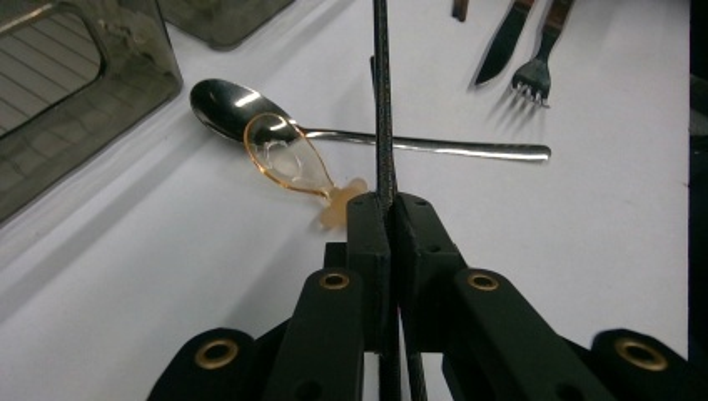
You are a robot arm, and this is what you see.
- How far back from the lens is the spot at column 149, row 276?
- 13.9 centimeters.
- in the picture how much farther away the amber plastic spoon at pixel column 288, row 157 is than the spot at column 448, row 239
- 8.8 centimeters.
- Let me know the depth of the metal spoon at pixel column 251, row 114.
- 16.5 centimeters.
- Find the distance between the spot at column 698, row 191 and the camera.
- 26.4 centimeters.
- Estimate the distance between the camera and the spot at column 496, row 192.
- 18.4 centimeters.
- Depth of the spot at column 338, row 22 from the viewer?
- 23.6 centimeters.
